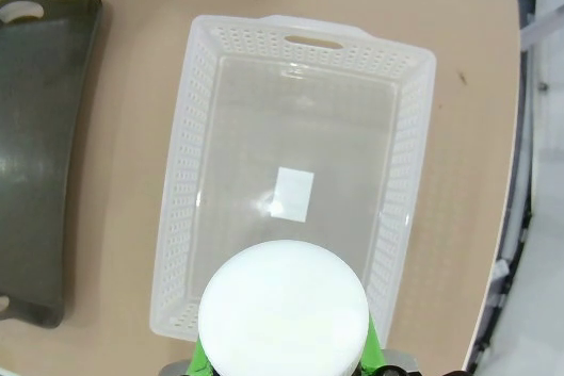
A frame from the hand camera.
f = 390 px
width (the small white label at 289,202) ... 3.5 cm
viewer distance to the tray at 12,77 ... 36.8 cm
